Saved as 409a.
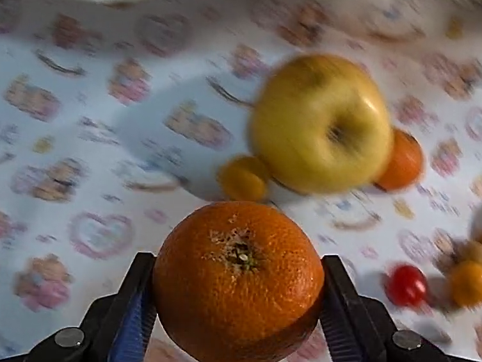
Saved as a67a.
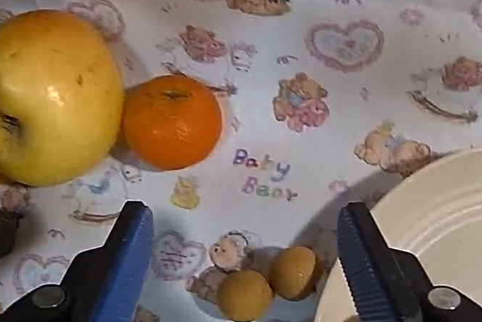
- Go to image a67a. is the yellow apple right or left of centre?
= left
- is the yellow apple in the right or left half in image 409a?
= right
